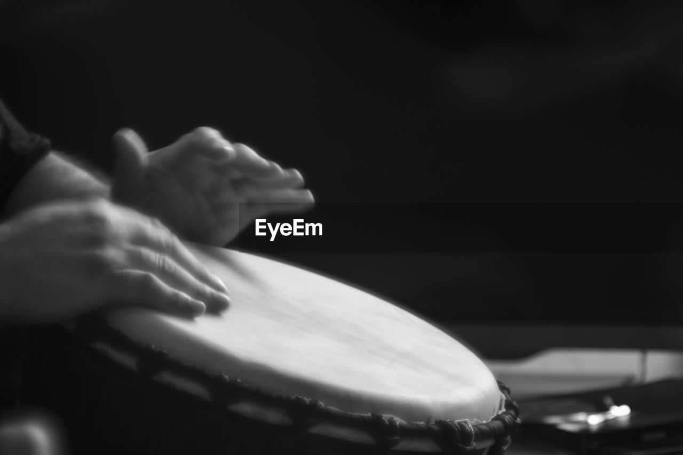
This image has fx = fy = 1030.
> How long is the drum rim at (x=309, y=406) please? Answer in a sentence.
The real-world length of the drum rim at (x=309, y=406) comes to approximately 33.0 cm.
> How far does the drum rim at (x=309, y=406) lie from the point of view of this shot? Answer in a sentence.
The range from the camera to the drum rim at (x=309, y=406) is 74.2 cm.
